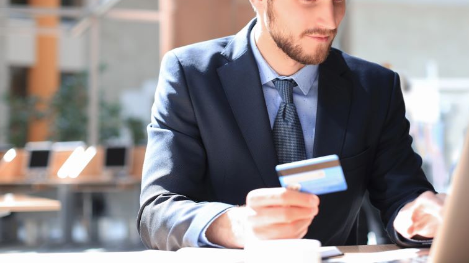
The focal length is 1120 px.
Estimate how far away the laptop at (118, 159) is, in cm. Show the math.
Edges: (116, 145), (116, 176)
Physical size ≈ 21.5 cm
Size in pixels = 176 − 145 = 31 px
Distance from the camera = focal length × physical size / size in pixels = 1120 × 21.5 / 31 = 776.8 cm
